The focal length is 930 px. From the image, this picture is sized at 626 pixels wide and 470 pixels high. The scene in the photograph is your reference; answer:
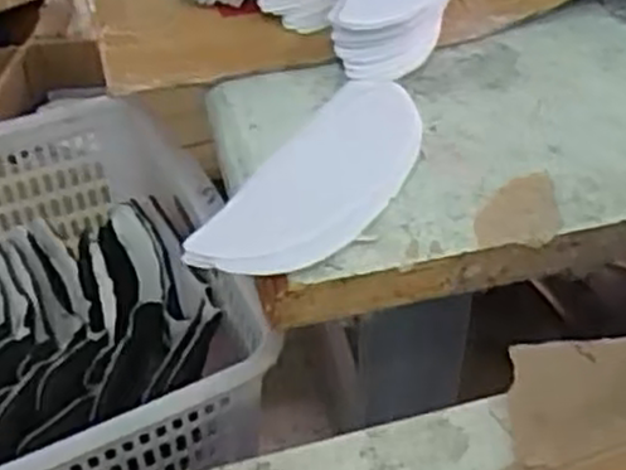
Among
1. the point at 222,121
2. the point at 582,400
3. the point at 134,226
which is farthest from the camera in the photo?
the point at 134,226

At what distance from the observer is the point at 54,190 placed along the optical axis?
102.8 cm

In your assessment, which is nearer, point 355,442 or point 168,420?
point 355,442

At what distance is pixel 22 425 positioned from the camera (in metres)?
0.773

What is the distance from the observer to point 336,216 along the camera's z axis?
2.037 feet

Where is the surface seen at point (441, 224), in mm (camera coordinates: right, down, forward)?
(87, -7, 628)

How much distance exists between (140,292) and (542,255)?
41.6 centimetres

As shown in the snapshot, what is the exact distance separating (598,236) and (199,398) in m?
0.322

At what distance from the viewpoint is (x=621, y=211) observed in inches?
24.60

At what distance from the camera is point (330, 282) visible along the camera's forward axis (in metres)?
0.598

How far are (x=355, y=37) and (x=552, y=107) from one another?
16.5 centimetres

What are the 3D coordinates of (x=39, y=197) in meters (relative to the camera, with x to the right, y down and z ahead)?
(-0.296, -0.041, 1.028)

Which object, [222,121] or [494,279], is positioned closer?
[494,279]

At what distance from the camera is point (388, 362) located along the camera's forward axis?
102.2 cm

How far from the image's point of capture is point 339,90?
739 millimetres

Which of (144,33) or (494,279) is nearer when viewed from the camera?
(494,279)

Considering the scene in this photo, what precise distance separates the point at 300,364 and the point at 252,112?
828 mm

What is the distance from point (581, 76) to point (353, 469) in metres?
0.385

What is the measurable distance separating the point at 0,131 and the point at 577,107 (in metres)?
0.587

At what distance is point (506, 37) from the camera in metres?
0.798

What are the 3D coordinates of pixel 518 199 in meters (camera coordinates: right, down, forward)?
(0.143, -0.024, 0.642)

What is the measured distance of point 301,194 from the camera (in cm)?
63.9

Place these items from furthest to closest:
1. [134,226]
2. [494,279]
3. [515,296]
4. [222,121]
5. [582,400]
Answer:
[515,296]
[134,226]
[222,121]
[494,279]
[582,400]
